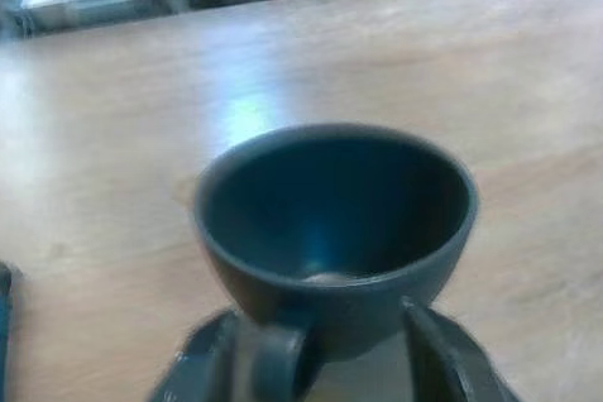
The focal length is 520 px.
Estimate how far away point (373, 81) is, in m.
0.41
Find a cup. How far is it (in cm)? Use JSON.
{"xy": [330, 221], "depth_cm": 20.6}
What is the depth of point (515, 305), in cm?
21.1
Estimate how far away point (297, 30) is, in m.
0.51
